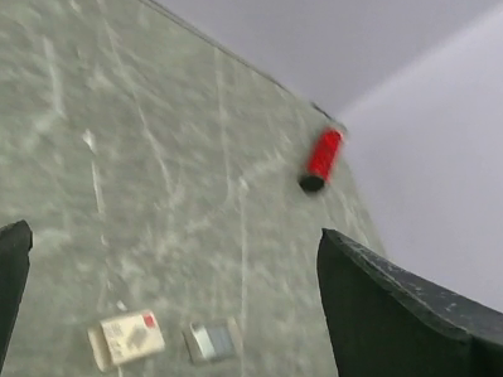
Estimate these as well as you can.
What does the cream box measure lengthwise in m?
I'd say 0.054 meters.
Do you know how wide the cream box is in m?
That'd be about 0.034 meters.
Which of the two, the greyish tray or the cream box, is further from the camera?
The greyish tray lies farther out.
